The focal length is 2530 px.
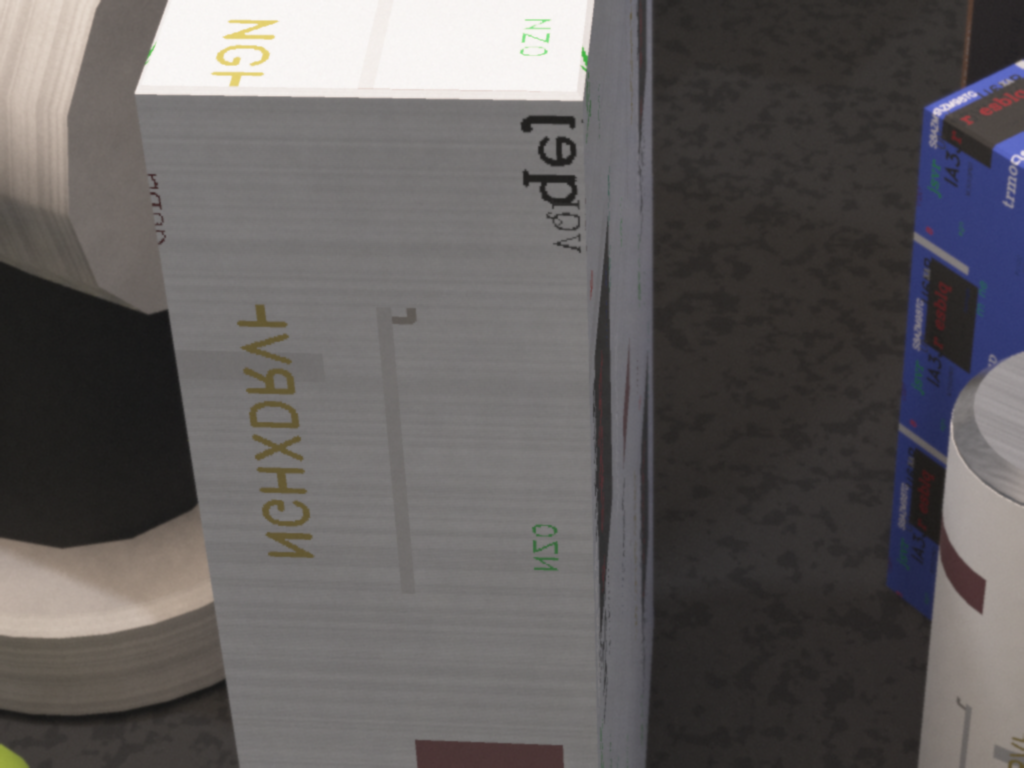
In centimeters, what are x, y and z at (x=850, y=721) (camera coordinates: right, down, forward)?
(8.3, 8.3, 62.3)

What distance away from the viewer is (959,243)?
57.4 centimetres

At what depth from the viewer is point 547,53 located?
318 mm

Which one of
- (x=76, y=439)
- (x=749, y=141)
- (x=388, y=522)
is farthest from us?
(x=749, y=141)

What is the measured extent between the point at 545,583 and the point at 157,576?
0.274m

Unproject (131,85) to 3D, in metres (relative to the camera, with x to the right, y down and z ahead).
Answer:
(-0.080, -0.063, 0.532)

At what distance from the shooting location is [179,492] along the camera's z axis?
63.4cm

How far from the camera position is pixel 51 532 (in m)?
0.627

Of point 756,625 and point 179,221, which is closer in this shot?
point 179,221

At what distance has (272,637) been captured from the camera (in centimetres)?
37.6

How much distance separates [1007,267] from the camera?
0.563m

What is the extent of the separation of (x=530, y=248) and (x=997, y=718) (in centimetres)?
24.1

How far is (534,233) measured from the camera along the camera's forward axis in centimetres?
32.5

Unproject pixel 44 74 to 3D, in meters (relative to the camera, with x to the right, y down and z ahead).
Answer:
(-0.096, -0.063, 0.518)

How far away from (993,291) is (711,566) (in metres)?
0.131

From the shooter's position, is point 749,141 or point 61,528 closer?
point 61,528

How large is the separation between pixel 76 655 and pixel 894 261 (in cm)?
28.7

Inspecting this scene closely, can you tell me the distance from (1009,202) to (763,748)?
0.151 m

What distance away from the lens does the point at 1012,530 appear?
0.496 meters

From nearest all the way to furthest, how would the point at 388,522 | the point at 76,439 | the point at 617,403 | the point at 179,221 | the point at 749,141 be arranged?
1. the point at 179,221
2. the point at 388,522
3. the point at 617,403
4. the point at 76,439
5. the point at 749,141

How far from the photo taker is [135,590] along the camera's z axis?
0.618 meters

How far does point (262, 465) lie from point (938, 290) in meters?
0.271

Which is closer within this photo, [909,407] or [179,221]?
[179,221]
